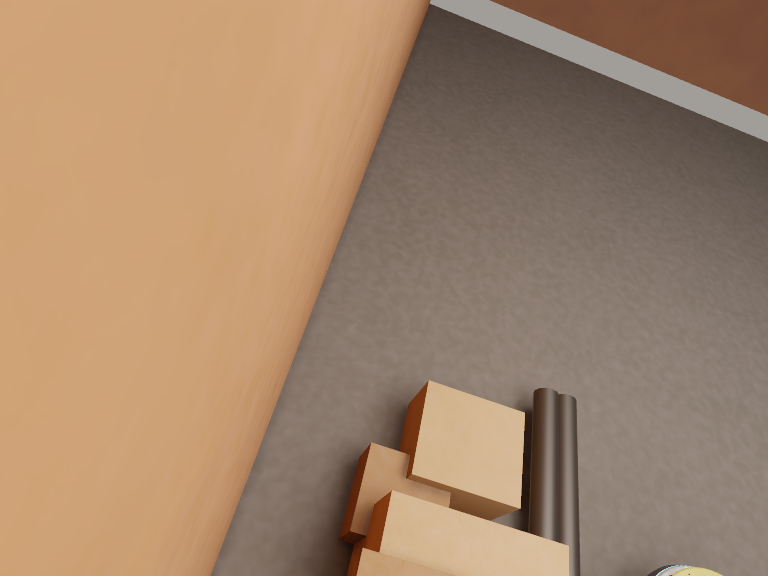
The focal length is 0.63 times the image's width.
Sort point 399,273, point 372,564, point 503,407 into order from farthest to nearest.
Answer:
point 399,273, point 503,407, point 372,564

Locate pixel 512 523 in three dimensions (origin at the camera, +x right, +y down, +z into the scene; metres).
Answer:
(0.473, 0.867, 1.804)

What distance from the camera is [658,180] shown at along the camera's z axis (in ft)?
11.145

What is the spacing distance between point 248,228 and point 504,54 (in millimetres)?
4018

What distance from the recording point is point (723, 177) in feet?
12.030

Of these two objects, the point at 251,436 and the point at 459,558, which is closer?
the point at 251,436

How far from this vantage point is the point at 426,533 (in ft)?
4.399

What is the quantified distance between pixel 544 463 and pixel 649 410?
79.8cm

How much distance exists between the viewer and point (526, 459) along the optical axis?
1962 millimetres

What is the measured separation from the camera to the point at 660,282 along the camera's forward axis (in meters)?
2.795

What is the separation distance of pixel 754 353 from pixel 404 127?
2331mm

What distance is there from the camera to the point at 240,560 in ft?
4.970

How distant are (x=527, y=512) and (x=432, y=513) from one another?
653 millimetres

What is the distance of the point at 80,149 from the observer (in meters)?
0.131

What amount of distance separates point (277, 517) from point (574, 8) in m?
4.535

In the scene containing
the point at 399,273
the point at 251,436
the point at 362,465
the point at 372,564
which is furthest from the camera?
the point at 399,273

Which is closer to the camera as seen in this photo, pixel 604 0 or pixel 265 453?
pixel 265 453

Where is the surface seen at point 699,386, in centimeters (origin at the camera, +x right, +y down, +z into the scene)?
(156.5, 48.8, 243.2)

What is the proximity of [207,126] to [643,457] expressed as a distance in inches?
93.88

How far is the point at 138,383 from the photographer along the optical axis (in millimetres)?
242

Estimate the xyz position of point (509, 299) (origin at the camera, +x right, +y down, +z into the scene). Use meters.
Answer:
(0.618, 0.057, 2.413)

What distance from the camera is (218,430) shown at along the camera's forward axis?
573mm

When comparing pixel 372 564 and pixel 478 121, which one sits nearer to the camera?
pixel 372 564
